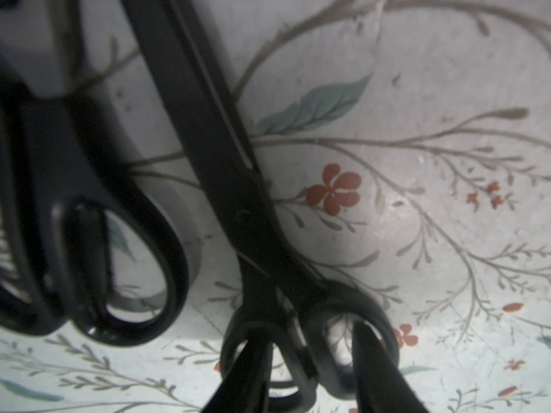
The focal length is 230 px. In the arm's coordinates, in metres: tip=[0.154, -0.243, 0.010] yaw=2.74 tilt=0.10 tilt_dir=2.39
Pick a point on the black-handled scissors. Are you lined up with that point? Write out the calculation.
Black-handled scissors: at (175, 48)
Going straight down, the gripper lands at: (310, 336)
Offset right in the picture ≈ -0.028 m
Offset up in the picture ≈ 0.094 m
Picture right, in the arm's axes = (cos(yaw), sin(yaw)) = (cos(2.74), sin(2.74)) = (-0.920, 0.391)
Picture up, in the arm's axes = (-sin(yaw), cos(yaw)) = (-0.391, -0.920)
Move = offset right × picture right + offset up × picture up = -0.028 × (-0.920, 0.391) + 0.094 × (-0.391, -0.920) = (-0.011, -0.097) m
Goal = tip + move = (0.154, -0.243) + (-0.011, -0.097) = (0.143, -0.340) m
Length of the move = √((-0.011)² + (-0.097)²) = 0.098 m
Lined up (within 0.02 m)? 0.098 ≥ 0.02, so no
